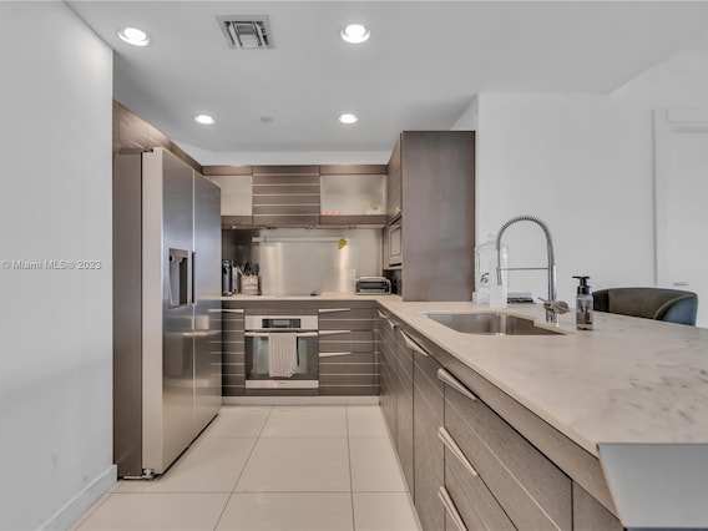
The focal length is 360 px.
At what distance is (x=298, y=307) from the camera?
3.17 meters

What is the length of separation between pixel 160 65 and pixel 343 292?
100 inches

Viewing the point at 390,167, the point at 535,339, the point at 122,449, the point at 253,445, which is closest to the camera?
the point at 535,339

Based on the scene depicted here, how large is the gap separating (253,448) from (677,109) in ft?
12.6

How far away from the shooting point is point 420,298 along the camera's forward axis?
109 inches

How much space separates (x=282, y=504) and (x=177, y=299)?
51.6 inches

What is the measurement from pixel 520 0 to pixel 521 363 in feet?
5.76

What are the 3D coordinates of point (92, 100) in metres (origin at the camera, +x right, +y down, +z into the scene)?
(-1.36, -0.86, 1.84)

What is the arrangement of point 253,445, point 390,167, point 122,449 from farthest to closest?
point 390,167, point 253,445, point 122,449

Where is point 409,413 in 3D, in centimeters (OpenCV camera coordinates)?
(26, 71, 176)

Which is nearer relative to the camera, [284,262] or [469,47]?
[469,47]

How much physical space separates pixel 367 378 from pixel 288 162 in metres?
2.34

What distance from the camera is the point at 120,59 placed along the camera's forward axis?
2096 millimetres

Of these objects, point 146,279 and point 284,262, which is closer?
point 146,279

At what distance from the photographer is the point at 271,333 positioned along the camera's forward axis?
124 inches

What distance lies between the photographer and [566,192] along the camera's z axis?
2.71 m

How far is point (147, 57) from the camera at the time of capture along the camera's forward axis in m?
2.08

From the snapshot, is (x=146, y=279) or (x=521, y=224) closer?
(x=146, y=279)

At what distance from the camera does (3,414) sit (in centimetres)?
131

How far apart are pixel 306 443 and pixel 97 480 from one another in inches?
46.3

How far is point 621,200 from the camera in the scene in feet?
8.95

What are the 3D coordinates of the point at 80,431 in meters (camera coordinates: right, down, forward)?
(-1.32, 0.80, 1.70)

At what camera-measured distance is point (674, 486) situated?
41 cm
